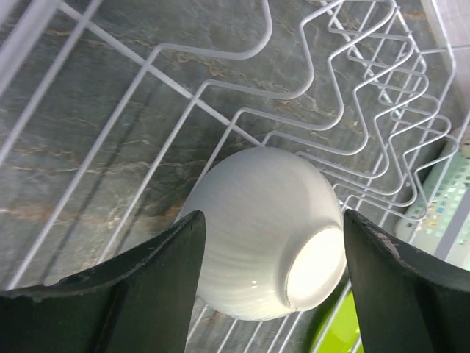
Trimming one side off the image so that the part of the lime-green plate located at (342, 334) is cut out, which side goes, the left or right?
Answer:
right
Panning which way, right or left, would carry the lime-green plate located at (342, 334) out of view before it ever reaches the centre?
Answer:
left
